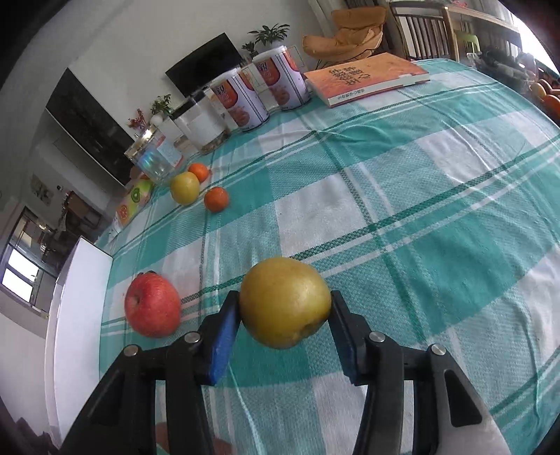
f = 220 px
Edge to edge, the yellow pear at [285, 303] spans 0.05 meters.
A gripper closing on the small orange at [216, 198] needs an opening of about 0.03 meters.
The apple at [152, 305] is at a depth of 0.17 meters.
